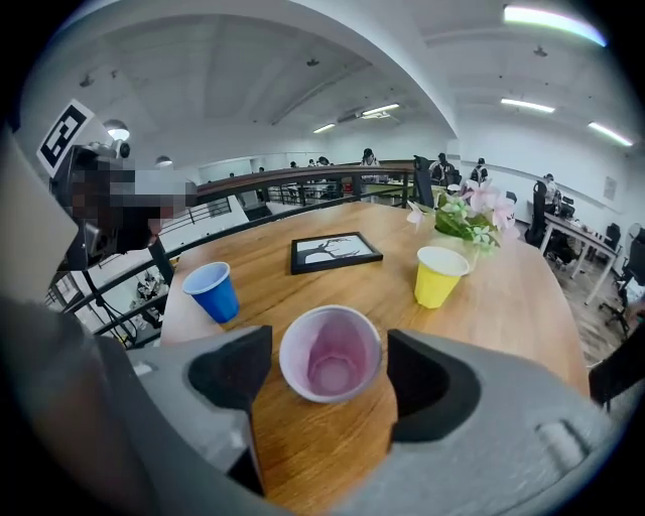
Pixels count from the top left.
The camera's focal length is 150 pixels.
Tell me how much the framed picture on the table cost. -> I can't tell what the framed picture cost from a photo.
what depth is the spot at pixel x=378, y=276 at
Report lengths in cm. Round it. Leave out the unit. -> 29
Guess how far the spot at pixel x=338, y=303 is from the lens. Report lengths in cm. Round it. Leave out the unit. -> 23
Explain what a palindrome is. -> A palindrome is a word or phrase that reads the same forwards and backwards, such as "level".
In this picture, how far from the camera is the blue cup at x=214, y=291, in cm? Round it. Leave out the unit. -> 17
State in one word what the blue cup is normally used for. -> Drinking
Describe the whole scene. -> A gripper is positioned around a pink cup at a wooden table, which also holds a blue cup, a yellow cup, a black-framed picture and a pot of pink flowers. Behind the table is a dark railing, and beyond it a large white room with ceiling lights and several people in the background.
